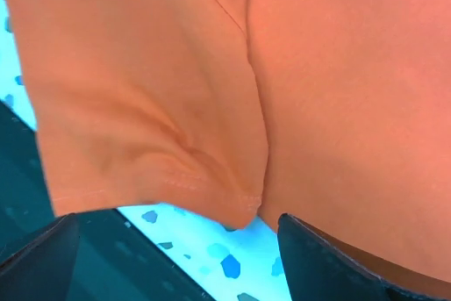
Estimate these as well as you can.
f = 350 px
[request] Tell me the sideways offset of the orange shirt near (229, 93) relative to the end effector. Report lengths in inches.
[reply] 1.0 inches to the right
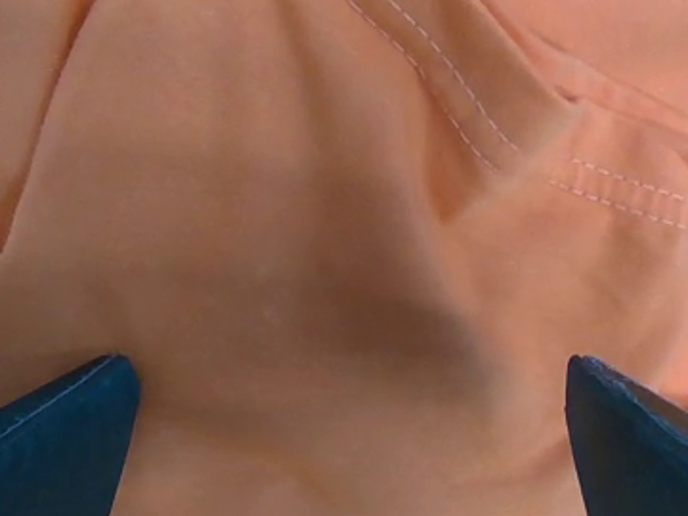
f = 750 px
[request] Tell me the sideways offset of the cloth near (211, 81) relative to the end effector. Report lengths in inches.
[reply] 0.9 inches to the left
